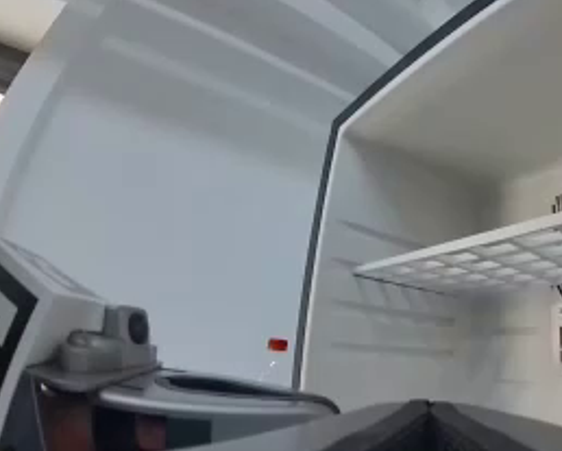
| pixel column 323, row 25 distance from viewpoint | 98.8 centimeters |
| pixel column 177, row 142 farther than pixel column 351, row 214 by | 54.8 centimeters |
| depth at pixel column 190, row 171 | 88.3 centimeters |
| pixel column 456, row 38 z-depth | 21.0 centimeters |
